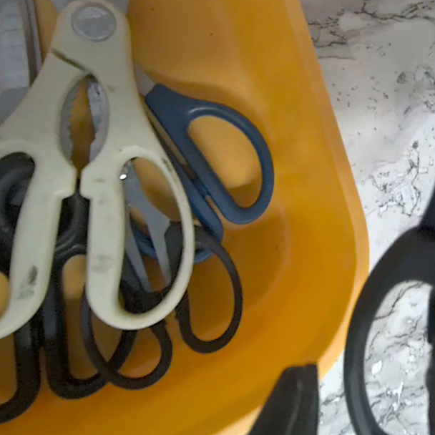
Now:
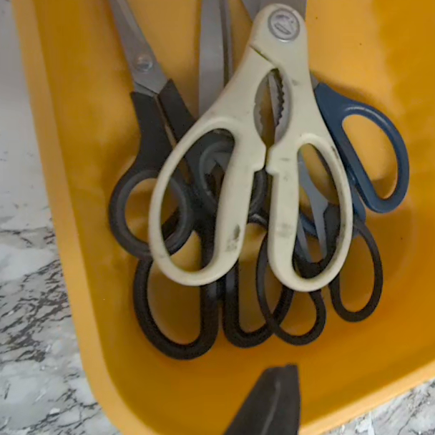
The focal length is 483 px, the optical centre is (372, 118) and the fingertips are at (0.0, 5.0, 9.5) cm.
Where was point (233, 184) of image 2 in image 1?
[29, 218]
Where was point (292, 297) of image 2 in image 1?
[134, 334]
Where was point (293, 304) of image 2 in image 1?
[137, 341]
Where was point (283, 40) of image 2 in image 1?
[94, 40]
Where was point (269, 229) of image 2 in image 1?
[87, 262]
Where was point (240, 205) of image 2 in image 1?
[39, 241]
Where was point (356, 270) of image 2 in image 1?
[210, 294]
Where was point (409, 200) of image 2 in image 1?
[277, 205]
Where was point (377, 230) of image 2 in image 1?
[239, 243]
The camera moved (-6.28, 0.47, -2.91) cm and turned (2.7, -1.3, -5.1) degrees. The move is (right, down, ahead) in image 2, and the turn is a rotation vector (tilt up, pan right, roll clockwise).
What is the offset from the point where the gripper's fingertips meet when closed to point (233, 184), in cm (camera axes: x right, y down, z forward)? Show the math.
In image 1: (29, 218)
Lens distortion: small
Without the rotation = (29, 218) rotated by (-2.7, 1.3, 5.1) degrees = (34, 210)
Parallax in x = 34 - 233 = -199 px
Pixels from centre = 34 - 372 = -338 px
Depth = (focal length * move right - pixels from centre * move ahead) / parallax = (483 * (-6.28) - (-338) * (-2.91)) / (-199) = (-3033.24 - 983.58) / (-199) = -4016.82 / (-199) = 20.2 cm
Right of the camera ≈ -5.8 cm
Down from the camera ≈ 2.6 cm
Offset = (right, down, depth) - fingertips = (-5.8, 2.6, 20.2) - (0.0, 5.0, 9.5) = (-5.8, -2.4, 10.7) cm
Between the fingers? no
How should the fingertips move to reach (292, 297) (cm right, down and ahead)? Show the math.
In image 1: (134, 334)
Lens distortion: small
Without the rotation = (134, 334) rotated by (-2.7, 1.3, 5.1) degrees = (123, 337)
Parallax in x = 123 - 292 = -169 px
Pixels from centre = 123 - 372 = -249 px
Depth = (focal length * move right - pixels from centre * move ahead) / parallax = (483 * (-6.28) - (-249) * (-2.91)) / (-169) = (-3033.24 - 724.59) / (-169) = -3757.83 / (-169) = 22.2 cm
Right of the camera ≈ -3.7 cm
Down from the camera ≈ 7.7 cm
Offset = (right, down, depth) - fingertips = (-3.7, 7.7, 22.2) - (0.0, 5.0, 9.5) = (-3.7, 2.7, 12.7) cm
Between the fingers? no
